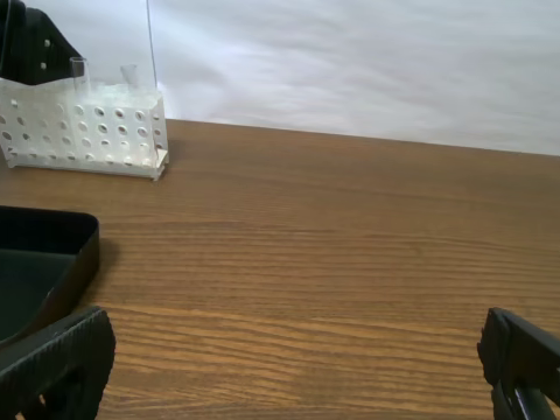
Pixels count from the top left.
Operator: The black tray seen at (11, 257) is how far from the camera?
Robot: 331 mm
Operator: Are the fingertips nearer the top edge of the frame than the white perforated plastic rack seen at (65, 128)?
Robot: No
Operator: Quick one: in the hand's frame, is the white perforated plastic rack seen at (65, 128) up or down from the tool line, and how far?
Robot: Down: 45 mm
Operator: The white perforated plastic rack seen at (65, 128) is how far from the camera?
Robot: 427 mm
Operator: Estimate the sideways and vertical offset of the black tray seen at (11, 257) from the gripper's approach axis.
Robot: Left: 253 mm and down: 117 mm
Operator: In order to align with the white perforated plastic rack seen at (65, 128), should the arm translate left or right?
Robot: Left
